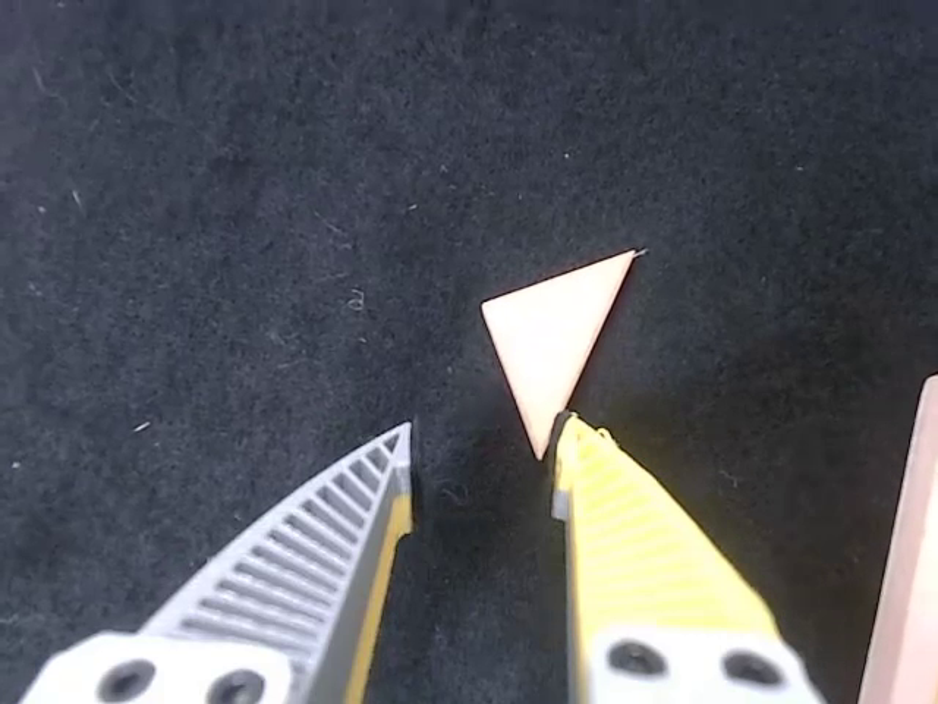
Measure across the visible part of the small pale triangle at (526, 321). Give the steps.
Physical size ~ 2.6 cm
Endpoints: (485, 301), (590, 353)
Size in the image = sqrt((590 - 485)**2 + (353 - 301)**2) = 117 px
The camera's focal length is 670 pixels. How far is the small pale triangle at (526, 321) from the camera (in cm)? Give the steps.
Depth = focal length * physical size / size in the image = 670 * 2.6 / 117 = 14.9 cm
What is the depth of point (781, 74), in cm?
15.4
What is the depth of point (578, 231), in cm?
15.2
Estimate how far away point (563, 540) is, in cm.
14.6
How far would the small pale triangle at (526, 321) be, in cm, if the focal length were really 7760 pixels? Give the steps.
Depth = focal length * physical size / size in the image = 7760 * 2.6 / 117 = 172.4 cm
